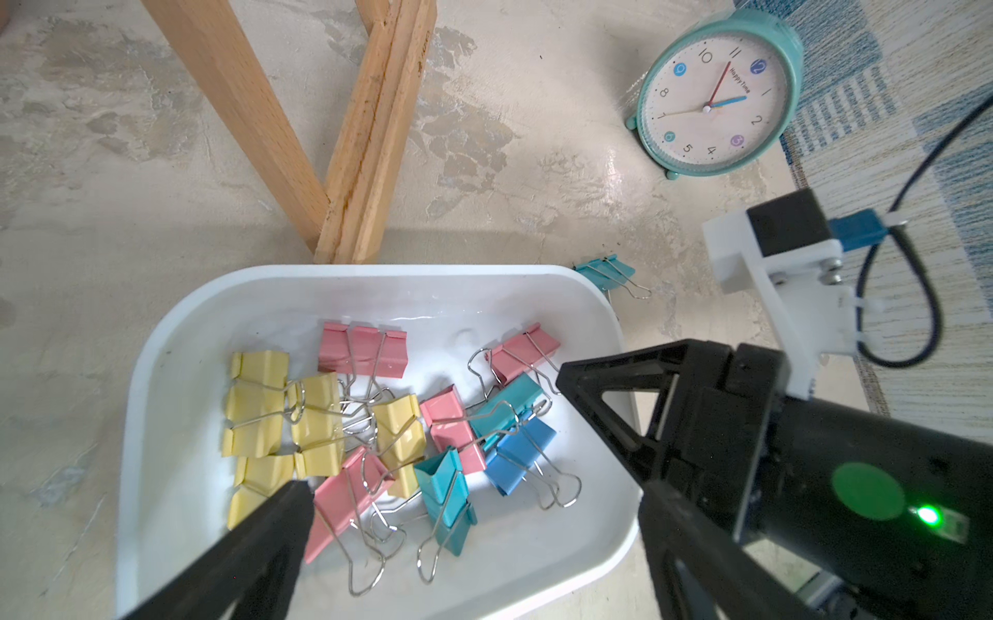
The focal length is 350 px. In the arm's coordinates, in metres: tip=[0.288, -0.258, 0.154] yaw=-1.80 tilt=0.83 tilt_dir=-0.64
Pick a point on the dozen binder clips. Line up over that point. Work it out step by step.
Dozen binder clips: pixel (376, 429)
Spot straight below the gripper: (399, 450)
Error right in the picture ≈ -0.011 m
Error up in the picture ≈ 0.010 m
Picture right, in the arm's axes = (cos(yaw), sin(yaw)) = (cos(-1.80), sin(-1.80)) = (-0.227, -0.974)
Picture up, in the arm's axes = (-sin(yaw), cos(yaw)) = (0.974, -0.227)
Move = error right × picture right + error up × picture up = -0.011 × (-0.227, -0.974) + 0.010 × (0.974, -0.227) = (0.012, 0.008) m
Target = tip + move = (0.288, -0.258) + (0.012, 0.008) = (0.300, -0.250) m
Distance to move = √(0.012² + 0.008²) = 0.014 m
Lined up to begin with (within 0.02 m)? 0.014 < 0.02, so yes
